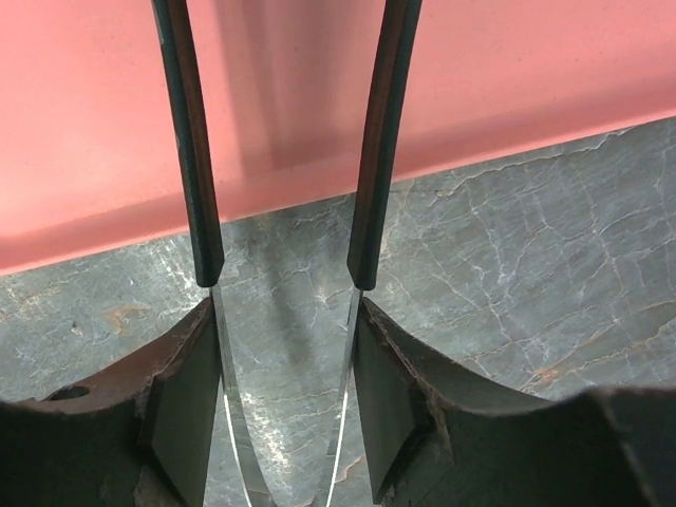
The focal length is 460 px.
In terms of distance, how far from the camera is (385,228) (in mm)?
167

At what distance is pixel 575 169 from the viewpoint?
16.3cm

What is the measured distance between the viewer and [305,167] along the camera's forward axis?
150 millimetres

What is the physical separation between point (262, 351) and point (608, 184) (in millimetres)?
142

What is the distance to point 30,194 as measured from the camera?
145 mm

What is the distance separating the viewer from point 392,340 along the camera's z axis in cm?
10.6

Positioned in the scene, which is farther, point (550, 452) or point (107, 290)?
point (107, 290)

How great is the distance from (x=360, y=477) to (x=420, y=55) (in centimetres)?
19.4

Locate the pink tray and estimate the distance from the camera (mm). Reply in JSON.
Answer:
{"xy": [5, 127], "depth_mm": 135}

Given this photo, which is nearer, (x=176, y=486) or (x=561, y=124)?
(x=176, y=486)

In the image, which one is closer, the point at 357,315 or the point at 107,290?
the point at 357,315

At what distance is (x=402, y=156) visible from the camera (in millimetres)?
150

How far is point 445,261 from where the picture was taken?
0.176m

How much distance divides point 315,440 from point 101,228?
0.447ft

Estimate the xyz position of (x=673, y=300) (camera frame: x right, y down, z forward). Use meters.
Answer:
(0.132, 0.019, 0.193)

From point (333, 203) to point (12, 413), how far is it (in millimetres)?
129

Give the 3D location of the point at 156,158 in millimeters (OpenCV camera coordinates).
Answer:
(-59, -31, 144)

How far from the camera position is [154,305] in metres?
0.173
